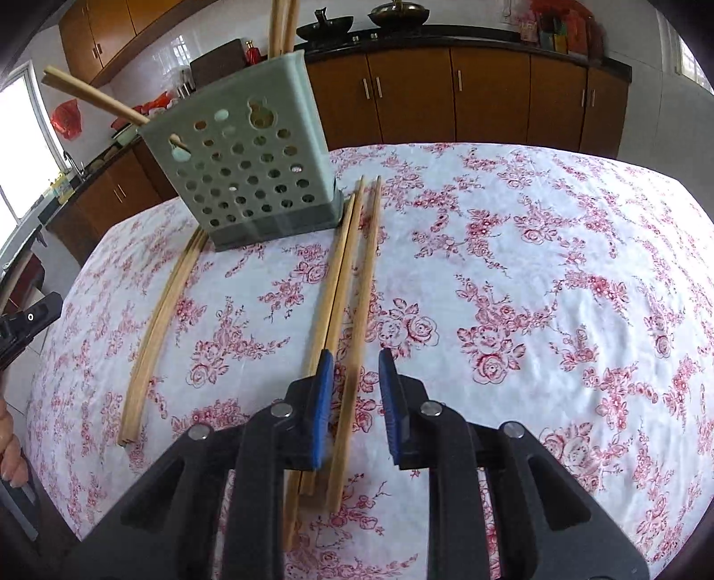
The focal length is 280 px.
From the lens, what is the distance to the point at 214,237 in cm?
23.1

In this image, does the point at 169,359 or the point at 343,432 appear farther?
the point at 169,359

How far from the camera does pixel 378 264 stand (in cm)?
19.0

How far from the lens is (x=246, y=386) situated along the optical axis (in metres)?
0.149

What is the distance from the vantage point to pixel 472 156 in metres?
0.266

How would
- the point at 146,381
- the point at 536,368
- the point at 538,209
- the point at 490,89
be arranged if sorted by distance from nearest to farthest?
the point at 536,368
the point at 146,381
the point at 538,209
the point at 490,89

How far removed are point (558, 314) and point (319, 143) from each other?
20.0cm

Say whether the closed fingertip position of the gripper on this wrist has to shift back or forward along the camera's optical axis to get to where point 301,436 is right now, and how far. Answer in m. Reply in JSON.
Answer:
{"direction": "back", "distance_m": 0.058}

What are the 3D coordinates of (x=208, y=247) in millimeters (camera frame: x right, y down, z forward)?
(-151, -44, 249)

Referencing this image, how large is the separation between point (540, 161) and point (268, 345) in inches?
13.74

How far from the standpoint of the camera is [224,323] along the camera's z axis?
0.599ft

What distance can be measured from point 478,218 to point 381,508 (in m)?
0.209

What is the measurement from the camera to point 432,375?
0.441 ft

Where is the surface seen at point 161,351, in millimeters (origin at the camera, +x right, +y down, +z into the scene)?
(-158, 49, 178)

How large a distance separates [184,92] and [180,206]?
1.867 metres

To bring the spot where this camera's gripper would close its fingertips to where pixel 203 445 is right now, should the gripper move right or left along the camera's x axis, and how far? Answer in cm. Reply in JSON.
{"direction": "left", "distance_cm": 4.4}

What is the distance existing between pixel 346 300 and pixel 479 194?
6.26 inches

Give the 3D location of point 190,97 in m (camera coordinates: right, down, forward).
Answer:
(-0.108, -0.127, 0.121)

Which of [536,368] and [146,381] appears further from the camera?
[146,381]

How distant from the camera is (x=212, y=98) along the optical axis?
12.6 cm

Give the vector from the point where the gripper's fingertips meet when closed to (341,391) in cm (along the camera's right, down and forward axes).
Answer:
(-0.9, 1.7, 0.9)

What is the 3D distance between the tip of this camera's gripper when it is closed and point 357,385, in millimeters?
16

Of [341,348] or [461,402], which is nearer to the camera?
[461,402]

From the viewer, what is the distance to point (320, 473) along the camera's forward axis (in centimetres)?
11.2

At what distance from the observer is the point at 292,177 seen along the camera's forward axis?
18.8 cm

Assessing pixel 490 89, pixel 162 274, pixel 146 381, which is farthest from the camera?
pixel 490 89

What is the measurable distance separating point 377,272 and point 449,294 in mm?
51
